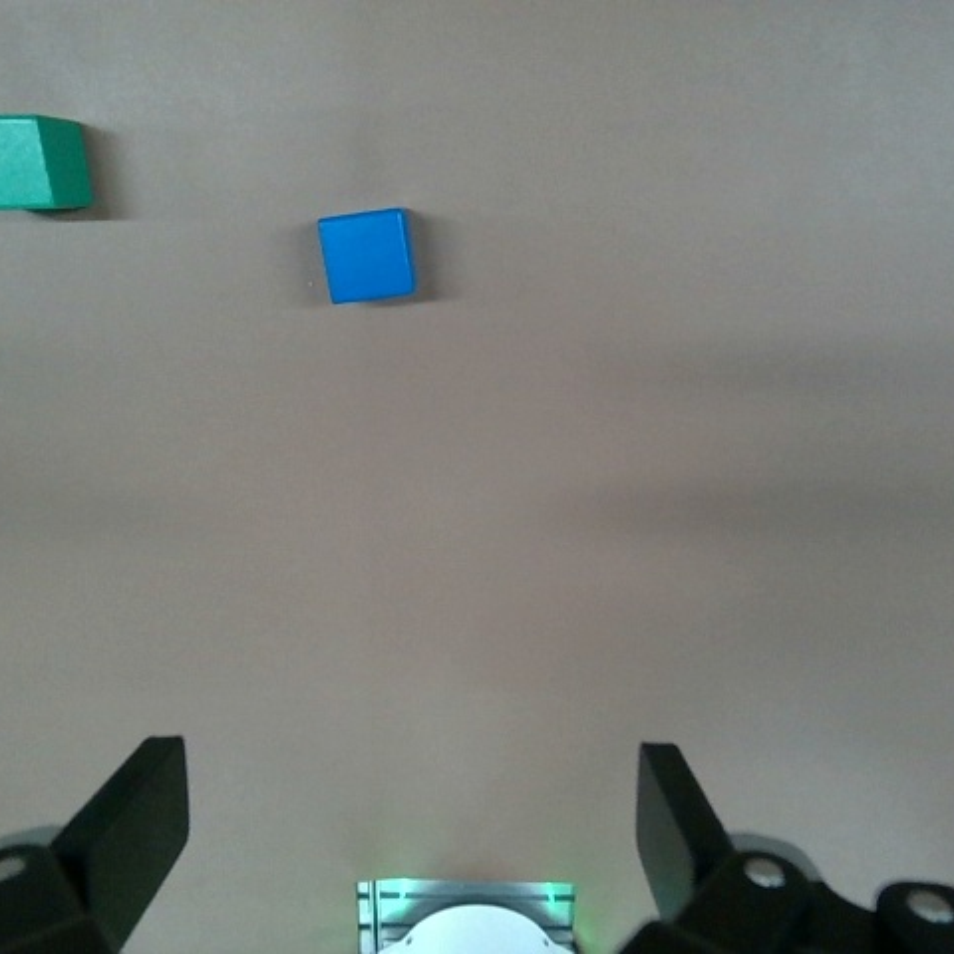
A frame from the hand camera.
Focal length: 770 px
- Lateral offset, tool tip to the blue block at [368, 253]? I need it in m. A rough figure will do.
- Left 0.05 m
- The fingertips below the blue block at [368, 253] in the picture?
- Yes
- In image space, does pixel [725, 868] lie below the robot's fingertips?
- Yes
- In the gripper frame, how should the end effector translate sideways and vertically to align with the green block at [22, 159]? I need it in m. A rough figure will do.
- Left 0.24 m and up 0.21 m
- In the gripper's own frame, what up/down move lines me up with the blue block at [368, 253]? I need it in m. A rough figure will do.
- Up 0.16 m
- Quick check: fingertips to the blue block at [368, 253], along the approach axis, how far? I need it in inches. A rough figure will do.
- 12 in
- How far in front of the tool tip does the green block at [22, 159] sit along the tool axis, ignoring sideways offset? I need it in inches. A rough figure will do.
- 12 in
